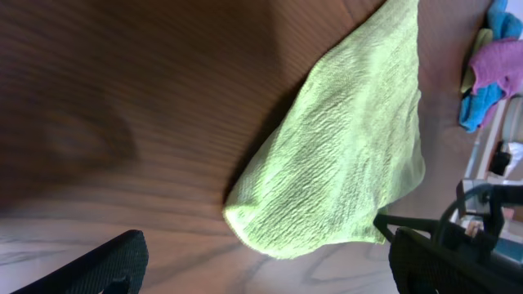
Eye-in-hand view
How far does the cloth at 337,163 sit from the gripper fingertips? I need it in centimeters. Digits only. 12.9
